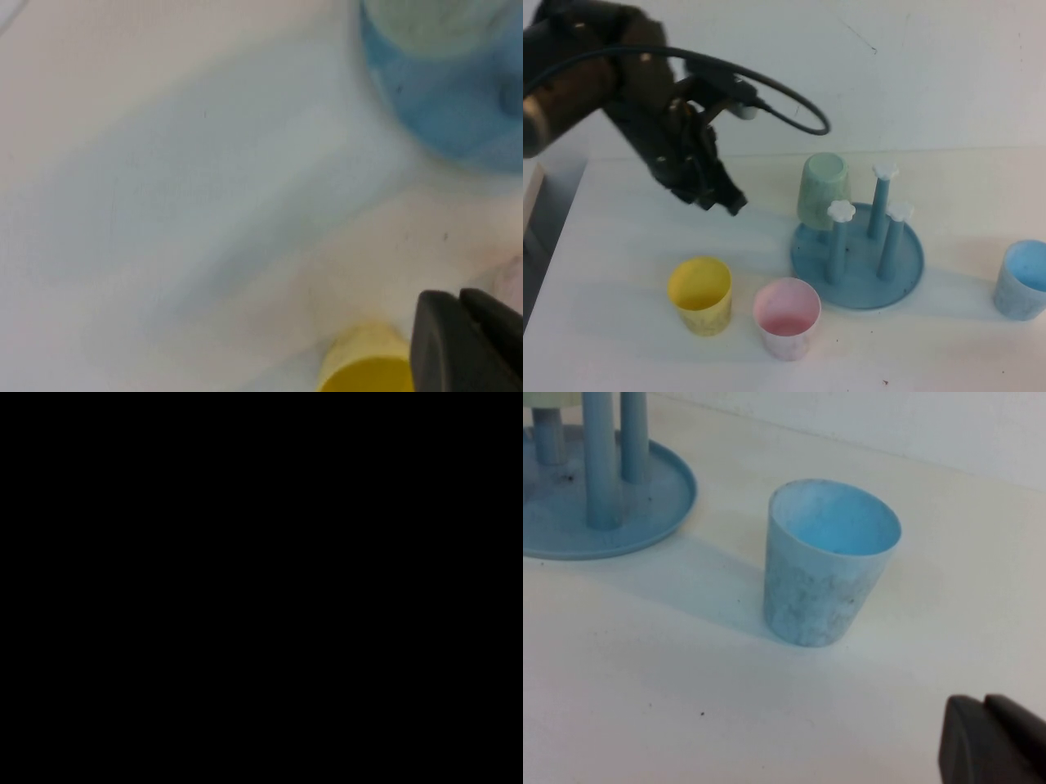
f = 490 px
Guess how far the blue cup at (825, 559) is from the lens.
Roughly 26.3cm from the viewpoint.
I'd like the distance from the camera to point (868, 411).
Close to 55.5cm.
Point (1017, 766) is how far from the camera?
It's about 8.4cm away.
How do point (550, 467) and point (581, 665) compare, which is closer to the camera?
Point (581, 665), it seems.
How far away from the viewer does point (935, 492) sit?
53.0cm from the camera.
